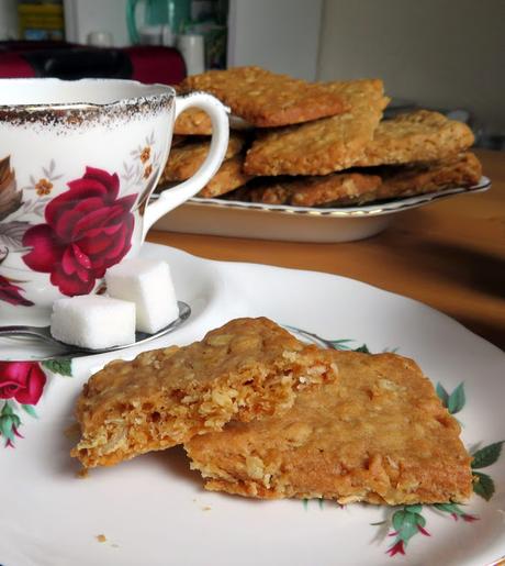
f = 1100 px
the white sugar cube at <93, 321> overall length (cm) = 2
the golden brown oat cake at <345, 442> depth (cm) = 20
